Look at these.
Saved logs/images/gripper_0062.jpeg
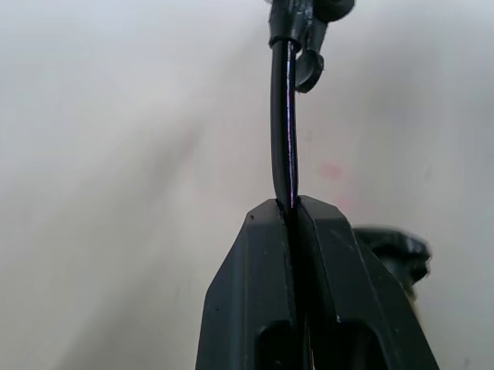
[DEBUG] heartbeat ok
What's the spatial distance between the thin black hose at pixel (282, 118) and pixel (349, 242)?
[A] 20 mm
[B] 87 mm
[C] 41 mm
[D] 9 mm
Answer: C
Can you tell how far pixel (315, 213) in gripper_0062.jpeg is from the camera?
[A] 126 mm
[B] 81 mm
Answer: B
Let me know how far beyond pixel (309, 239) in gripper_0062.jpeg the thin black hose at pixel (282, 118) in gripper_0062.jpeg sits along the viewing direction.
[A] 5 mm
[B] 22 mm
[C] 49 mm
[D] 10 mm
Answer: B
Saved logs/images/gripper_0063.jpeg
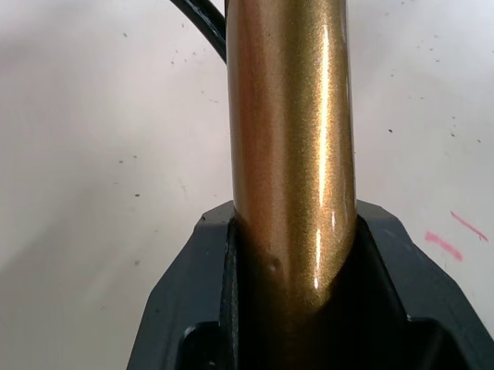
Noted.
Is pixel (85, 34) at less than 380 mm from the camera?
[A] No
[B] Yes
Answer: B
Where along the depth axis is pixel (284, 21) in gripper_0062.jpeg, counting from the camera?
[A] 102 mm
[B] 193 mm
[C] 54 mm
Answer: A
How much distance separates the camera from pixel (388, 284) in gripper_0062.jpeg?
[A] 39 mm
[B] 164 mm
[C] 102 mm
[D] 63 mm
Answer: D
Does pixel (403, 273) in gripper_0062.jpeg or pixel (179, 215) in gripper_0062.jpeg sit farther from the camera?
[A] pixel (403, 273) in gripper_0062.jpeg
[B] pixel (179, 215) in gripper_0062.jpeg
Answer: B
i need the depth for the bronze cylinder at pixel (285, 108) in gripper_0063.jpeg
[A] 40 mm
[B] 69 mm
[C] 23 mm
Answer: B
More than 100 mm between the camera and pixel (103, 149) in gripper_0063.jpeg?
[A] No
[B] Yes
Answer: B
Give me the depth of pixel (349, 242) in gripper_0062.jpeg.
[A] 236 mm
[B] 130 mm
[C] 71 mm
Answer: C
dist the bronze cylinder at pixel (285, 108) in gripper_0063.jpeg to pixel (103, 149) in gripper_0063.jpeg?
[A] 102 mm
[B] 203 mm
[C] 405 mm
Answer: A
